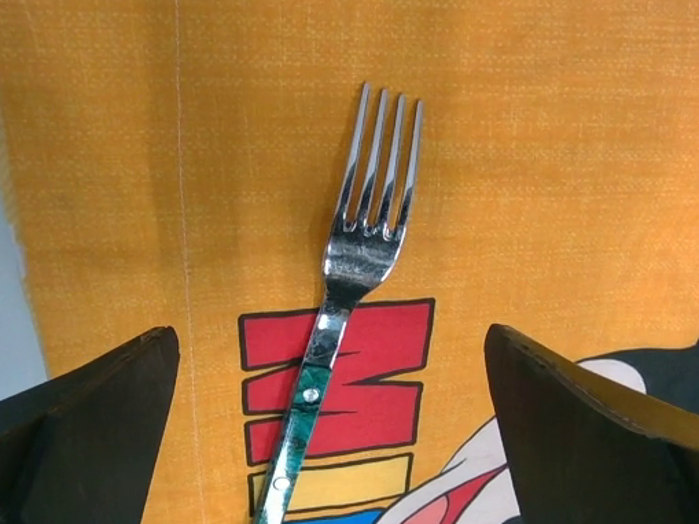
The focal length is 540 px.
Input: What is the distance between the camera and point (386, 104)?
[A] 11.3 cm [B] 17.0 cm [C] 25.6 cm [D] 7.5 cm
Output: B
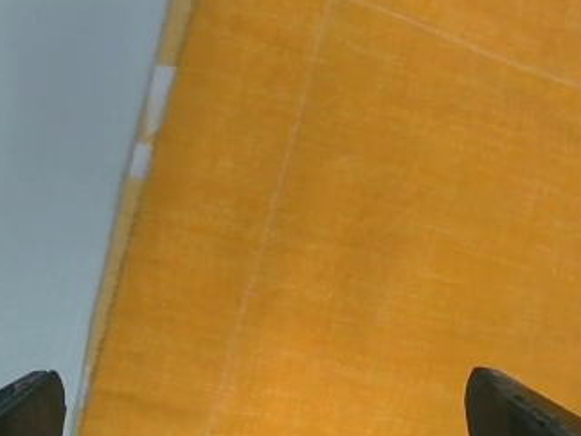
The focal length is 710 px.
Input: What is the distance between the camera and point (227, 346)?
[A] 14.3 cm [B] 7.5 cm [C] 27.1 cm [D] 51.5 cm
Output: C
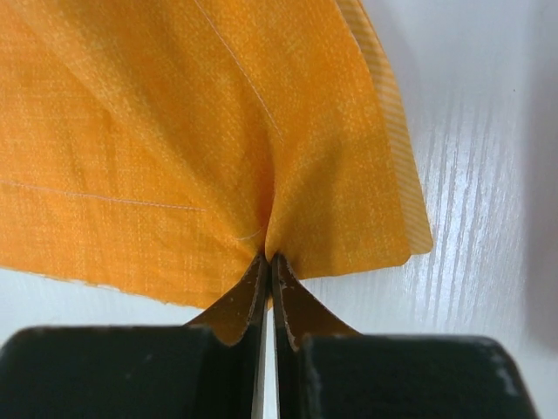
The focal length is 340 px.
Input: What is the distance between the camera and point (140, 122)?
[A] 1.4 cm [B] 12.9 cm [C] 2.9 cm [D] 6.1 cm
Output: B
